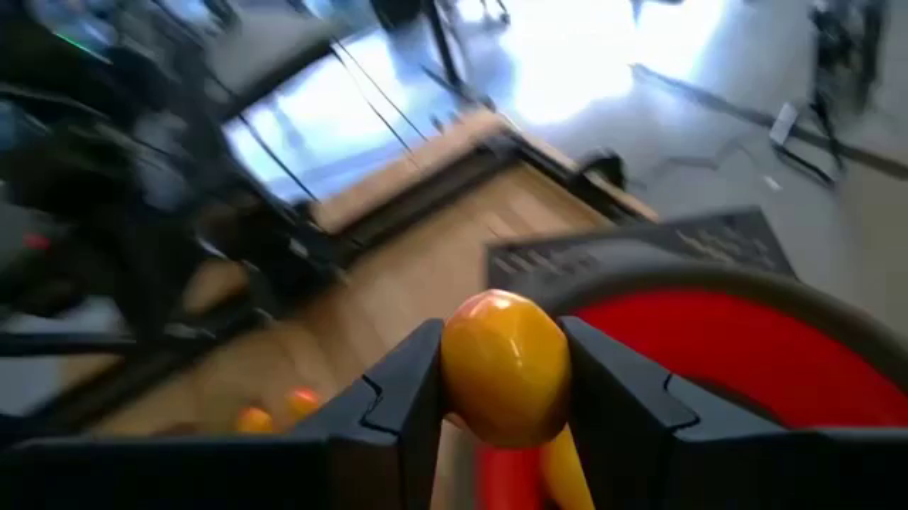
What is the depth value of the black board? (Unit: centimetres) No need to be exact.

33

